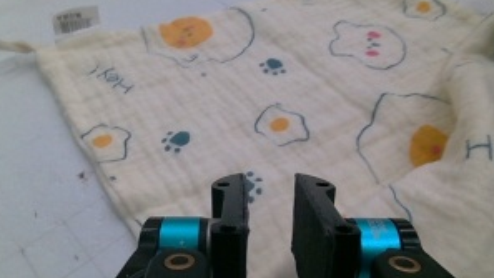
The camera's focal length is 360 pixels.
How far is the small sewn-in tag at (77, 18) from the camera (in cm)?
25.8
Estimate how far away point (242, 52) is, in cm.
23.8
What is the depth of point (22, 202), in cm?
16.6
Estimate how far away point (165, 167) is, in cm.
17.9
